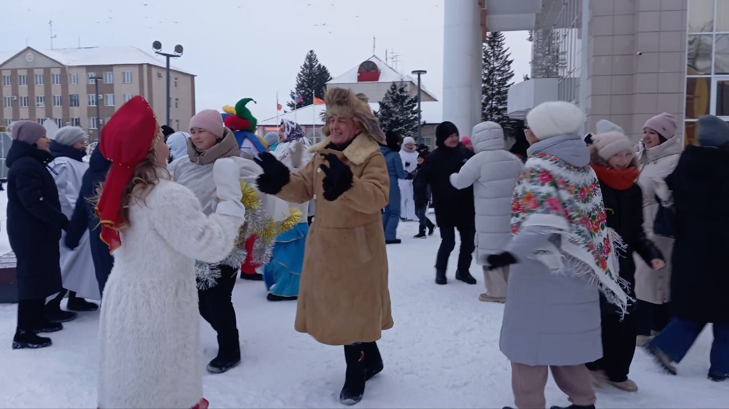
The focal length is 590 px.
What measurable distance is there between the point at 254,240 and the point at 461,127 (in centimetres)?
1103

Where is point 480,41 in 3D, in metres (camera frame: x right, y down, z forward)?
(3.38, -4.76, 17.09)

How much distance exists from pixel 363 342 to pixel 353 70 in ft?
174

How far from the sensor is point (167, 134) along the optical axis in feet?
26.1

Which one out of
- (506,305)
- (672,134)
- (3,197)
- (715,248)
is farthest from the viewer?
(3,197)

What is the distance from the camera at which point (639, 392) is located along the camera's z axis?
12.3 ft

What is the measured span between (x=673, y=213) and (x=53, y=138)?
18.0 feet

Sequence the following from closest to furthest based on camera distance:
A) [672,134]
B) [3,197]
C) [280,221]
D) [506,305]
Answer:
[506,305] → [672,134] → [280,221] → [3,197]

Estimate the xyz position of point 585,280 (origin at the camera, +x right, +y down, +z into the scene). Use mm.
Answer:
(1141, 392, 3018)

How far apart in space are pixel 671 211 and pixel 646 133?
2.84 ft

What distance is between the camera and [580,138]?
310 centimetres

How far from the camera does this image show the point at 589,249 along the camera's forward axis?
9.73 feet

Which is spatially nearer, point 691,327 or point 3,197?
point 691,327

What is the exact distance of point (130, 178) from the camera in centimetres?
247

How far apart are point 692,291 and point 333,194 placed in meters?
2.57

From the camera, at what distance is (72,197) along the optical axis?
221 inches

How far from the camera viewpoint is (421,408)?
3.57 m

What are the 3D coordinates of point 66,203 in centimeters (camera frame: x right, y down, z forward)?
(-284, -1, 558)

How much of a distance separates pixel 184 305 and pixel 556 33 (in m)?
16.0

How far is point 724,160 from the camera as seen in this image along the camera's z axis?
12.4 feet

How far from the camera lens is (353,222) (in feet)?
11.5

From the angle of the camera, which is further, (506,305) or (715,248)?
(715,248)
